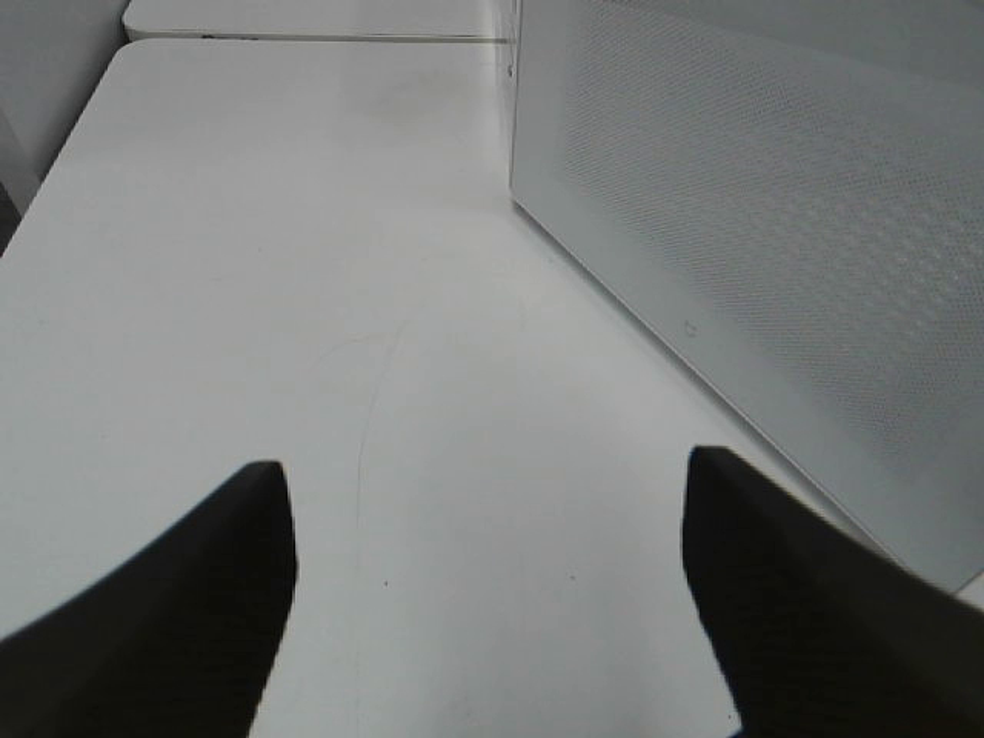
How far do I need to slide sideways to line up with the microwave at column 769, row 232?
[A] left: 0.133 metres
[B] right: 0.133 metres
[B]
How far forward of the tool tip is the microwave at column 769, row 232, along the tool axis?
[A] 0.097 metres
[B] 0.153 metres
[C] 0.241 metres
[C]
